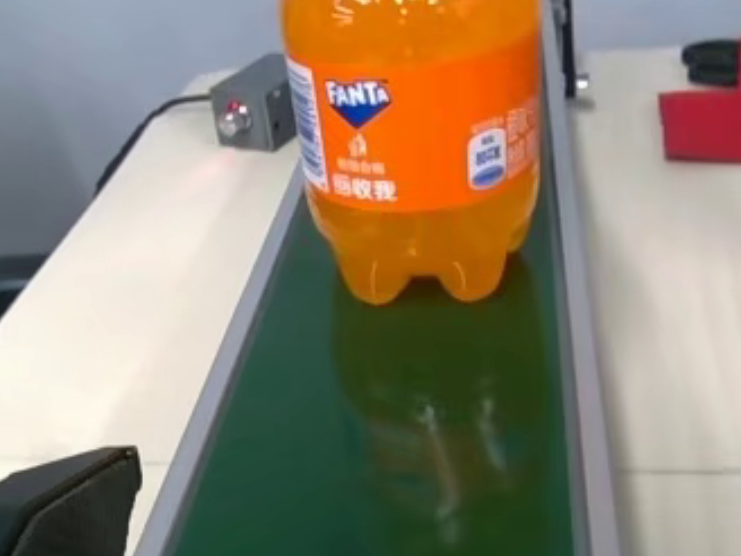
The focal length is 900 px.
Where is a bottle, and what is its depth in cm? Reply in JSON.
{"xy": [410, 3], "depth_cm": 20.1}
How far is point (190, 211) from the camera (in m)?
0.469
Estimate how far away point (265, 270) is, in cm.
26.6
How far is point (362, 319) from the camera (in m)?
0.237
